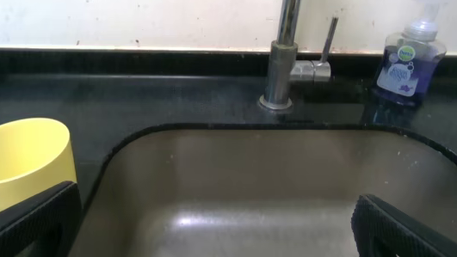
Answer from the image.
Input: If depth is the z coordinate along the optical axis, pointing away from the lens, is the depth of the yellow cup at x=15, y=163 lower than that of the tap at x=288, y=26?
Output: yes
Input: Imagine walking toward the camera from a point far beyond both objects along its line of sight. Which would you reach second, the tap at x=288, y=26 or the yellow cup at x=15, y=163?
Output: the yellow cup
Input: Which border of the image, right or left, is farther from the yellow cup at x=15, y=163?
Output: right
